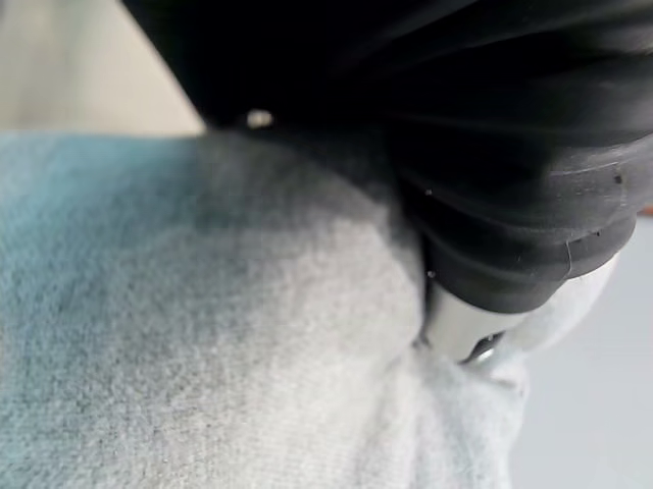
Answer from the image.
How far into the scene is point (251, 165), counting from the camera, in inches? 3.1 in.
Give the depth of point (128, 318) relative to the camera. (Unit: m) 0.068 m.
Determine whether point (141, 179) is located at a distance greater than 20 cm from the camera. No.
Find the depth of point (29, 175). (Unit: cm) 7.3 cm.
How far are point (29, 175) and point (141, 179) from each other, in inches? 1.0 in.
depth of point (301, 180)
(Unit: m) 0.079 m.
